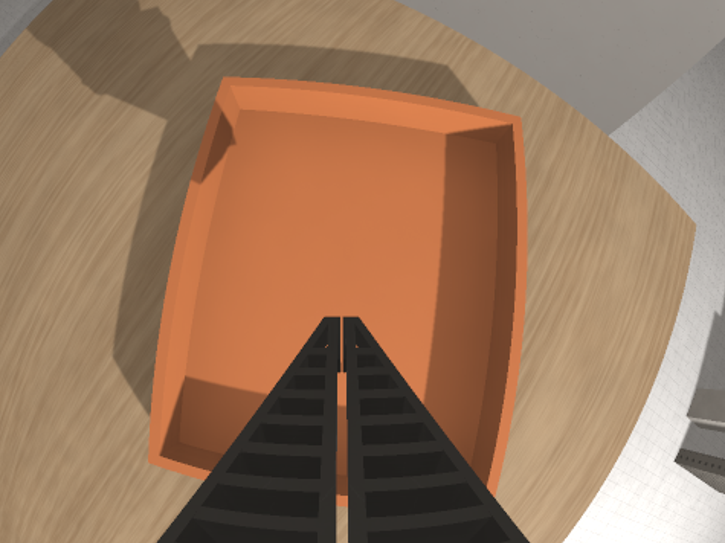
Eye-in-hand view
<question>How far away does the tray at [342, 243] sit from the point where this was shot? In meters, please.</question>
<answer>0.20 m</answer>
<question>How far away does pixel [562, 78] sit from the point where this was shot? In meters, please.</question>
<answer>0.49 m</answer>
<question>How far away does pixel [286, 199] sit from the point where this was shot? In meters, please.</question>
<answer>0.20 m</answer>
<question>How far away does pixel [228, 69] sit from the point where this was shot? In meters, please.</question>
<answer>0.21 m</answer>
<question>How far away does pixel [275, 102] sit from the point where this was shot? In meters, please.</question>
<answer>0.19 m</answer>
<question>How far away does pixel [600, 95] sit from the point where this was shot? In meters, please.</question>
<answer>0.46 m</answer>
